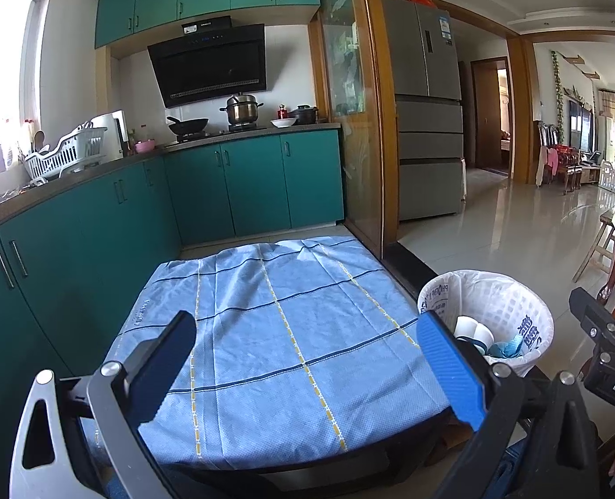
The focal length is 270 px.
Kindly provide the distance between the black range hood seen at (x=211, y=64) and the bare blue checked cloth seen at (x=271, y=333). I need it in centimetres. No need to be exact. The distance separating the black range hood seen at (x=211, y=64) and the bare blue checked cloth seen at (x=271, y=333) is roughly 210 cm.
If I'm looking through this camera, how far away is the black range hood seen at (x=211, y=64)? I need it in centimetres. No need to be exact. In this image, the depth of the black range hood seen at (x=211, y=64) is roughly 164 cm.
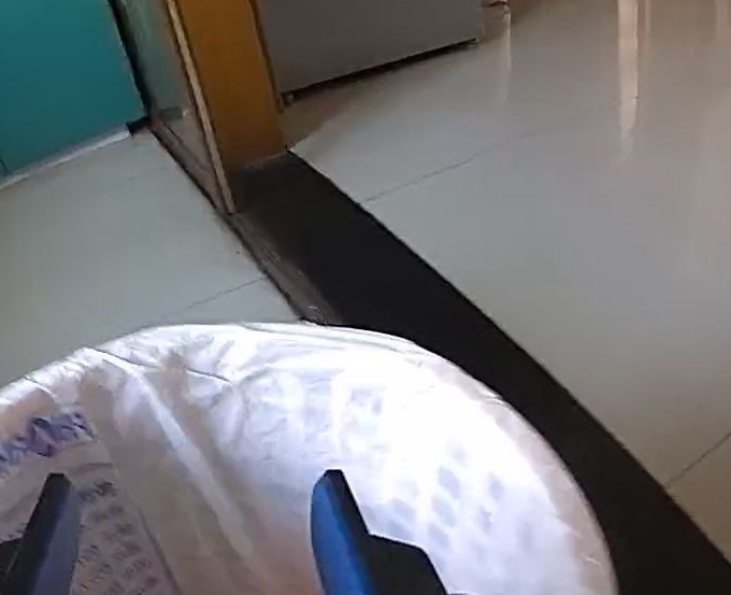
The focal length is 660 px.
Kindly provide the distance between the lined bin seen at (x=479, y=444) and the spot at (x=291, y=372). I need it in centimetres. No need to be exact. The distance separating the lined bin seen at (x=479, y=444) and the spot at (x=291, y=372) is roughly 9 cm.
If I'm looking through this camera, how far away is the spot at (x=291, y=372)? I need it in centimetres. No need to be exact. In this image, the depth of the spot at (x=291, y=372) is roughly 29 cm.
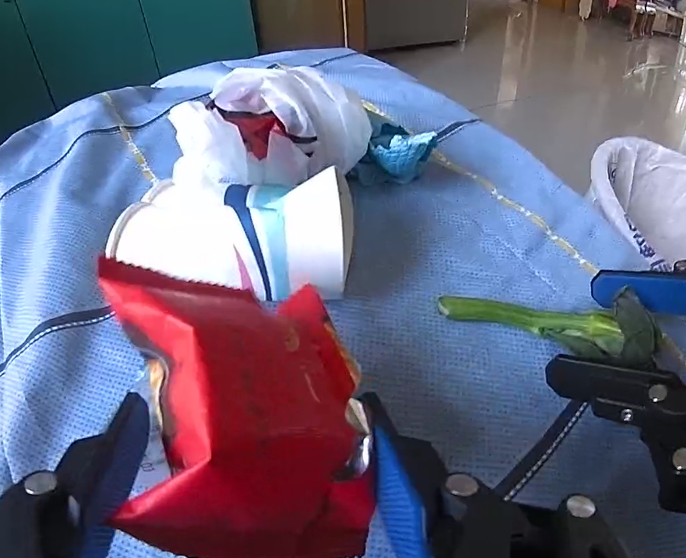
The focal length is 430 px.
Kindly provide the distance between the red wrapper seen at (x=253, y=404) and the spot at (x=81, y=360). I need it in centimetres. No need to be exact. The distance separating the red wrapper seen at (x=253, y=404) and the spot at (x=81, y=360) is roughly 12 cm.
If I'm looking through this camera, how far away is the red wrapper seen at (x=253, y=404)? I need it in centimetres. No need to be exact. In this image, the depth of the red wrapper seen at (x=253, y=404) is roughly 9 cm.
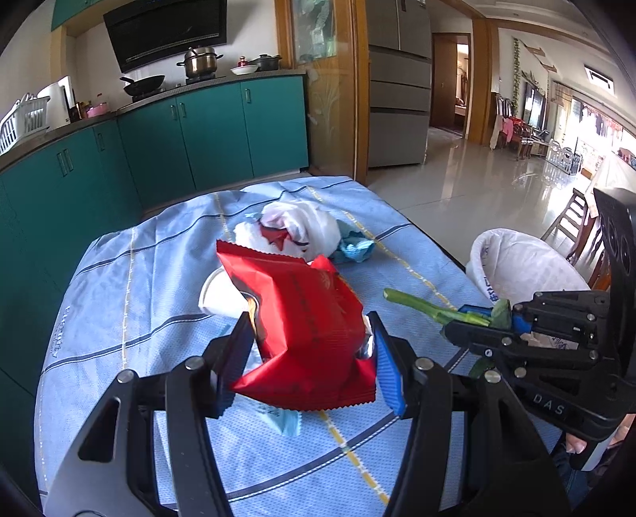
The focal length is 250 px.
Kindly provide the distance between the spot at (x=183, y=101) and the spot at (x=196, y=234). I need it in centimetres. No need to be exact. The distance separating the spot at (x=183, y=101) and the spot at (x=196, y=234) is roughly 139 cm.
If I'm looking through this camera, how far away is the red snack packet seen at (x=302, y=326)? I need it in centimetres. No need to be exact. In this image, the depth of the red snack packet seen at (x=302, y=326) is roughly 8 cm.
